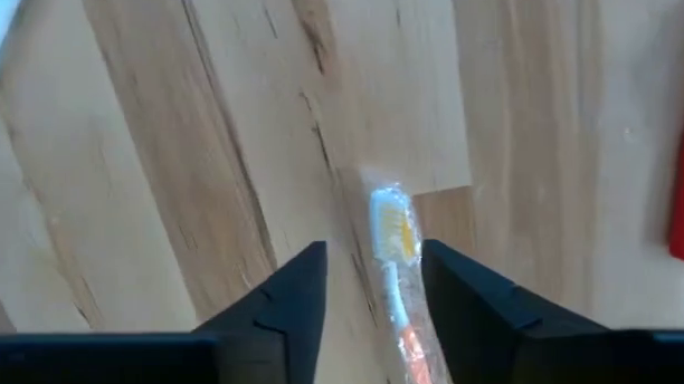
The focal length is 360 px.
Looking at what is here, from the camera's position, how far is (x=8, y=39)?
0.434ft

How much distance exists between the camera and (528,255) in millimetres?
154

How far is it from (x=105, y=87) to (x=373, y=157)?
10.6 cm

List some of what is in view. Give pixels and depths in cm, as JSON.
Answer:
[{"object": "orange handle", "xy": [416, 362], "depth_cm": 17.0}]

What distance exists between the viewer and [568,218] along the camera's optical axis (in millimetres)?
150

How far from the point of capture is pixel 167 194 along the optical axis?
0.487 ft

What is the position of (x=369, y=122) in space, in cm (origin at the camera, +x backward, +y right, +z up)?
(-13.9, 1.1, 2.7)

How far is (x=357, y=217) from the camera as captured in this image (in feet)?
0.493

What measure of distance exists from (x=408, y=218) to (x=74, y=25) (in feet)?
0.473

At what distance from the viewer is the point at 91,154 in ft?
0.472

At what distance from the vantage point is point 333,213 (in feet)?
0.492

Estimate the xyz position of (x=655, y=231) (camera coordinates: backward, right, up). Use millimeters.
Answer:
(-151, 133, -17)

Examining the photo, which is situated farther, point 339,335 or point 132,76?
point 339,335

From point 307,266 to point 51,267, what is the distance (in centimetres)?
14.1

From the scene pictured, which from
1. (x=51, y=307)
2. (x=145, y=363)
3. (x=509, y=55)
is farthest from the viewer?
(x=51, y=307)

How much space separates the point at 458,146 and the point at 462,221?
32mm

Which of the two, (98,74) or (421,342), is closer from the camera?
(98,74)

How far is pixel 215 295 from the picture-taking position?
16.1cm
